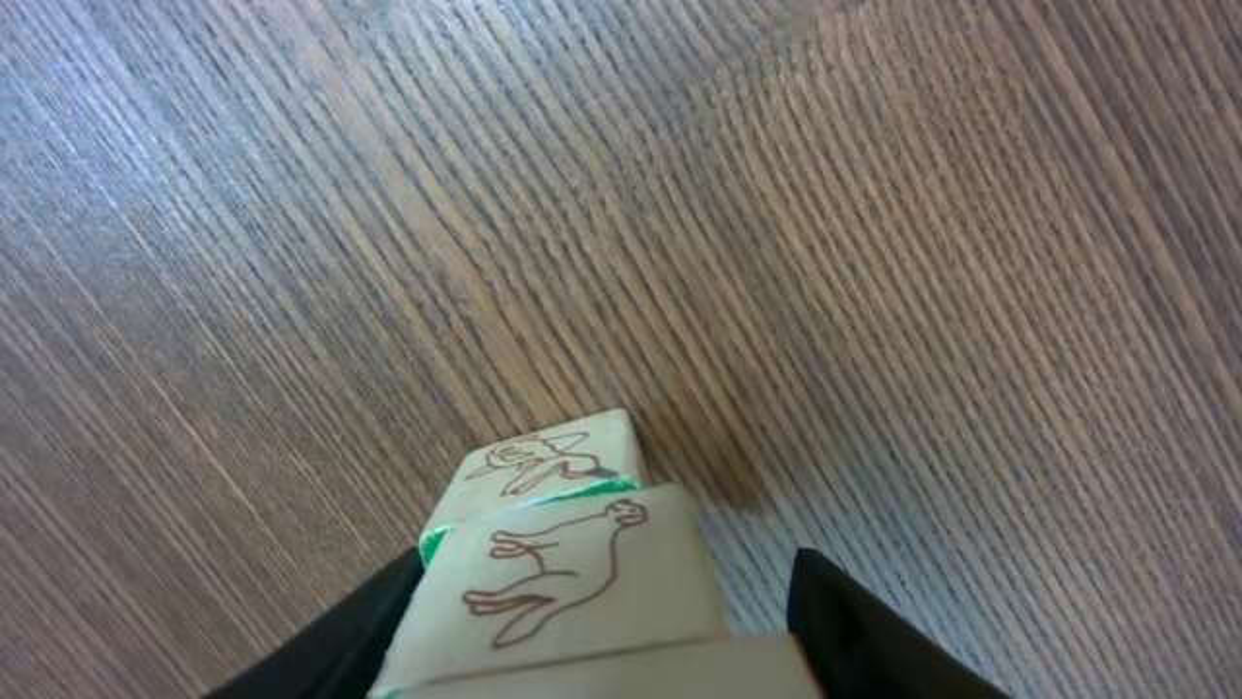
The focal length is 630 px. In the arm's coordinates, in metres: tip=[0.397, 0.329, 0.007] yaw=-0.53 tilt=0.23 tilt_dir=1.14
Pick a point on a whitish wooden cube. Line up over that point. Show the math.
Whitish wooden cube: pixel (563, 581)
Going straight down, the gripper lands at: (617, 520)
Offset right in the picture ≈ -0.005 m
Offset up in the picture ≈ 0.012 m, after correcting for the viewing angle (in raw pixels, the point is below the landing spot)
Picture right, in the arm's axes = (cos(yaw), sin(yaw)) = (cos(-0.53), sin(-0.53)) = (0.863, -0.506)
Picture up, in the arm's axes = (-sin(yaw), cos(yaw)) = (0.506, 0.863)
Move = offset right × picture right + offset up × picture up = -0.005 × (0.863, -0.506) + 0.012 × (0.506, 0.863) = (0.002, 0.013) m
Target = tip + move = (0.397, 0.329) + (0.002, 0.013) = (0.399, 0.342) m
Distance to move = √(0.002² + 0.013²) = 0.013 m
Already lined up (within 0.02 m)? 0.013 < 0.02, so yes
